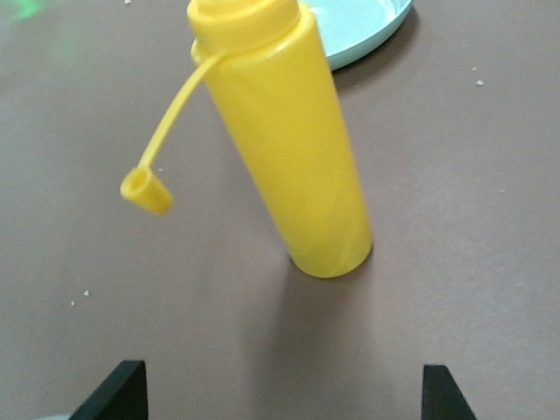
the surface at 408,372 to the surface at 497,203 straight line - 4.2 inches
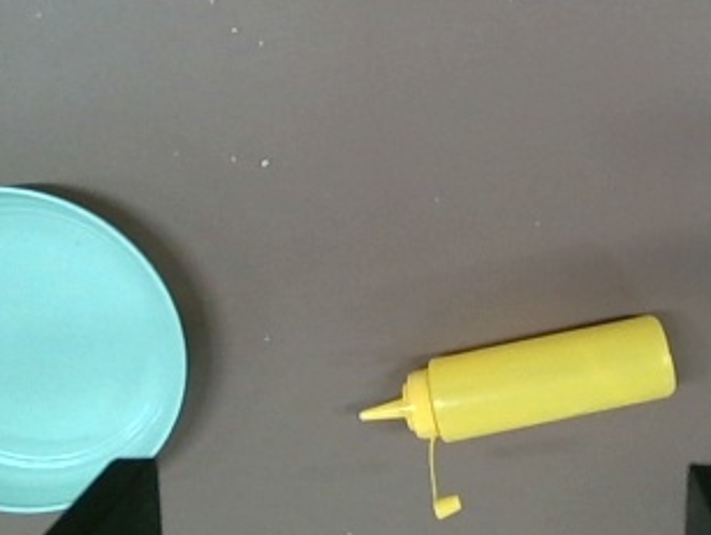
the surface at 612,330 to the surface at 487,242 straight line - 3.5 inches
